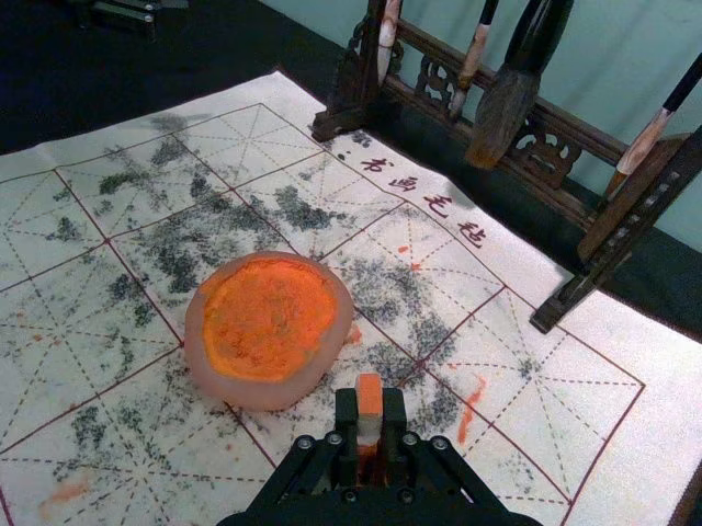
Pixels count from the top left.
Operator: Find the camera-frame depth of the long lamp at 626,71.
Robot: no long lamp visible
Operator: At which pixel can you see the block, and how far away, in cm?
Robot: 369,398, 14.7cm
